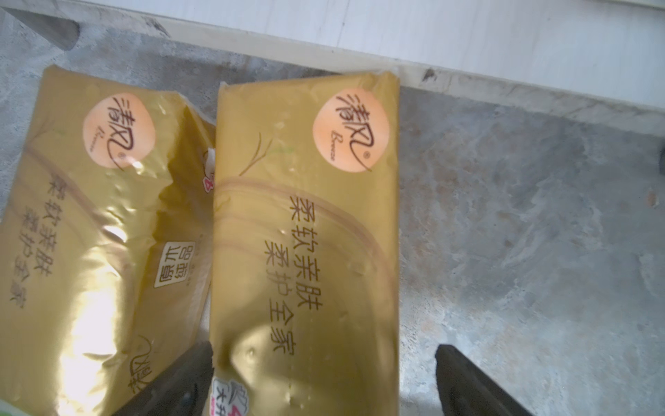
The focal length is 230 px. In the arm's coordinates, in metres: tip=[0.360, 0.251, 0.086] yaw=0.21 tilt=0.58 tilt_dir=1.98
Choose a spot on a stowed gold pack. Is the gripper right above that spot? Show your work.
Stowed gold pack: at (303, 312)
Spot straight below the gripper: (323, 353)
Offset right in the image ≈ -0.008 m
Offset up in the image ≈ 0.015 m
Image right, in the arm's axes = (cos(yaw), sin(yaw)) = (cos(0.21), sin(0.21)) = (0.978, 0.208)
Image up, in the arm's axes = (-sin(yaw), cos(yaw)) = (-0.208, 0.978)
Move = offset right * image right + offset up * image up = -0.008 * (0.978, 0.208) + 0.015 * (-0.208, 0.978) = (-0.011, 0.013) m
Goal = tip + move = (0.360, 0.251) + (-0.011, 0.013) = (0.349, 0.264) m
Distance to move = sqrt((-0.011)^2 + 0.013^2) = 0.017 m
Lined up (within 0.02 m)? 0.017 < 0.02, so yes
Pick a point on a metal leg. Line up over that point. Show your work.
Metal leg: at (56, 29)
Spot straight below the gripper: (323, 353)
Offset right in the image ≈ -0.234 m
Offset up in the image ≈ 0.209 m
Image right, in the arm's axes = (cos(yaw), sin(yaw)) = (cos(0.21), sin(0.21)) = (0.978, 0.208)
Image up, in the arm's axes = (-sin(yaw), cos(yaw)) = (-0.208, 0.978)
Move = offset right * image right + offset up * image up = -0.234 * (0.978, 0.208) + 0.209 * (-0.208, 0.978) = (-0.272, 0.156) m
Goal = tip + move = (0.360, 0.251) + (-0.272, 0.156) = (0.088, 0.407) m
Distance to move = sqrt((-0.272)^2 + 0.156^2) = 0.314 m
Already lined up (within 0.02 m)? 0.314 >= 0.02, so no
